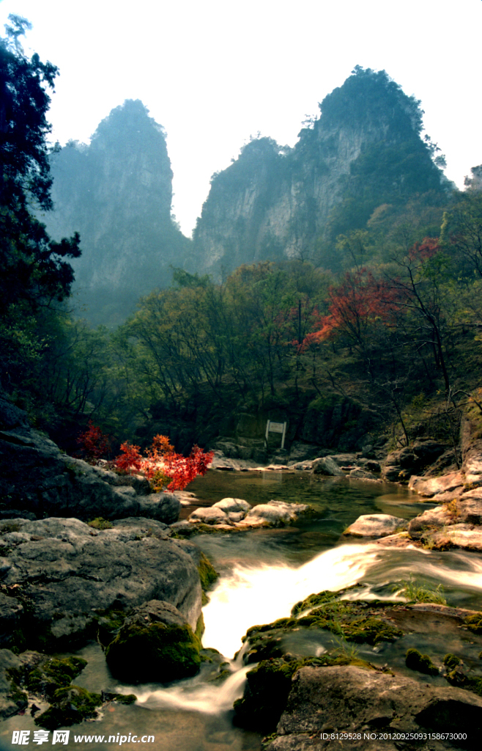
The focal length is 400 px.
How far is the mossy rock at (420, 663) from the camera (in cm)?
302.7
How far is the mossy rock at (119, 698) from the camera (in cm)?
315.9
